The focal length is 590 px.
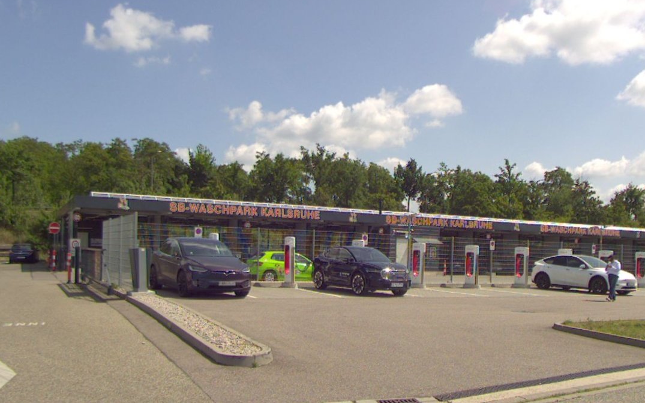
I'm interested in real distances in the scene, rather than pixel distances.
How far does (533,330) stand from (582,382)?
450cm

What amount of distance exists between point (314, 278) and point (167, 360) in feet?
47.1

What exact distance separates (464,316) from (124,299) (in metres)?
7.93

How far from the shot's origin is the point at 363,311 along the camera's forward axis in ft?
44.3

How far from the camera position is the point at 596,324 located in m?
11.8

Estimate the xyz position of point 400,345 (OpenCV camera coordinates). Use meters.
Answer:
(1.28, 2.26, 9.52)

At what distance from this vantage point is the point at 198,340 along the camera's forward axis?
339 inches

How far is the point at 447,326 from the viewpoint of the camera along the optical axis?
11.5 meters

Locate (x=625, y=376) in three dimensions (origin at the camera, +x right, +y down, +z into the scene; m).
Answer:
(4.02, 2.23, 7.63)

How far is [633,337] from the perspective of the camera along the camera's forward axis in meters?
10.8

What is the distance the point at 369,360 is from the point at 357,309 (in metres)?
5.65

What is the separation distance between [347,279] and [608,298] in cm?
915

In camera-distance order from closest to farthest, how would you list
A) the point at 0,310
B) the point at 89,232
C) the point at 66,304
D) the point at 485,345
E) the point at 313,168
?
1. the point at 485,345
2. the point at 0,310
3. the point at 66,304
4. the point at 89,232
5. the point at 313,168

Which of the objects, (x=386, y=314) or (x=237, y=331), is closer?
(x=237, y=331)

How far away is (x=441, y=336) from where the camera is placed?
34.3 feet

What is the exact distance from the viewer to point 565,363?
846 centimetres

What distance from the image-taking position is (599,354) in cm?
929

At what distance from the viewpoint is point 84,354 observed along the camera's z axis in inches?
309

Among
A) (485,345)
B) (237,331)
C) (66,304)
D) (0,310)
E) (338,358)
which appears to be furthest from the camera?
(66,304)

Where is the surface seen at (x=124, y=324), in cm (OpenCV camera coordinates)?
(-350, 210, 1033)

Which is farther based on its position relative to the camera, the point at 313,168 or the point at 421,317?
the point at 313,168

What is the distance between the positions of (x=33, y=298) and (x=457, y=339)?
392 inches

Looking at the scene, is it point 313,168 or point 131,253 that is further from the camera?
point 313,168
